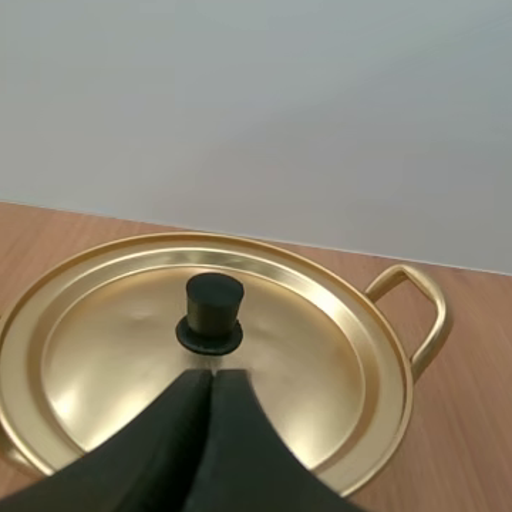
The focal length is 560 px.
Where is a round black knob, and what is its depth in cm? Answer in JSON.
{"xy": [211, 327], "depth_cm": 21.5}
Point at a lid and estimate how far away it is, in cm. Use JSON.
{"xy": [90, 344], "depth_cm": 21.4}
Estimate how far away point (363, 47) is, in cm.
36.2
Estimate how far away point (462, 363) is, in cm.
35.4
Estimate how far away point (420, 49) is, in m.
0.363
